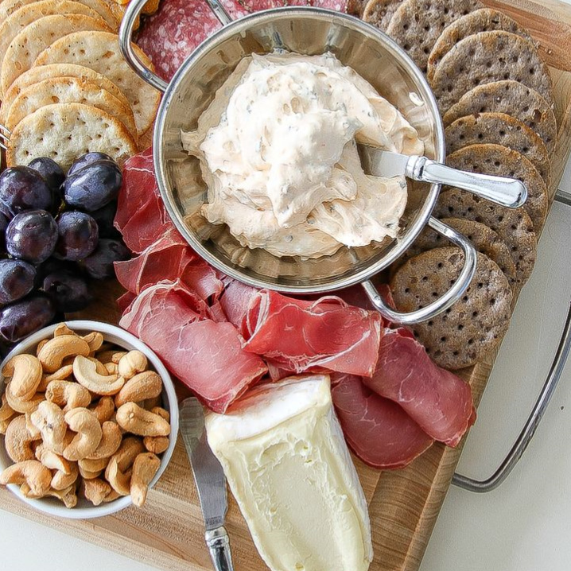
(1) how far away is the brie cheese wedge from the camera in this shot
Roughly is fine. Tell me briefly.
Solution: Looks like 23 inches.
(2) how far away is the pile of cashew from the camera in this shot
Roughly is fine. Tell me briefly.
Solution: Looks like 21 inches.
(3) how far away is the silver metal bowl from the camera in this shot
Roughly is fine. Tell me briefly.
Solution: Looks like 23 inches.
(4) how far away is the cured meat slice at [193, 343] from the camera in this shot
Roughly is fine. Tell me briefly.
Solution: Looks like 23 inches.
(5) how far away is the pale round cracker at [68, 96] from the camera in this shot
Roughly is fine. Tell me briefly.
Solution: Looks like 23 inches.
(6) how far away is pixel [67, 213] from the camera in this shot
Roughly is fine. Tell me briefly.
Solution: Looks like 22 inches.
